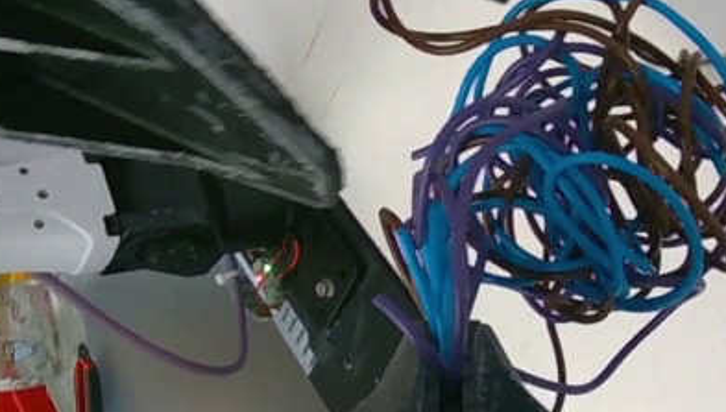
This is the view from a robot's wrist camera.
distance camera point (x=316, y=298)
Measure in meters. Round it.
The depth is 0.58m.

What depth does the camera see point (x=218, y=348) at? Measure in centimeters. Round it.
Estimated at 71cm.

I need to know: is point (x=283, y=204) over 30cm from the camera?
Yes.

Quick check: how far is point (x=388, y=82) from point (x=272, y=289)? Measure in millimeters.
The distance is about 202mm.

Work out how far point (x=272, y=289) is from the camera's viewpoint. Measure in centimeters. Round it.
Depth: 62cm.

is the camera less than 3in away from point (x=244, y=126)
No.

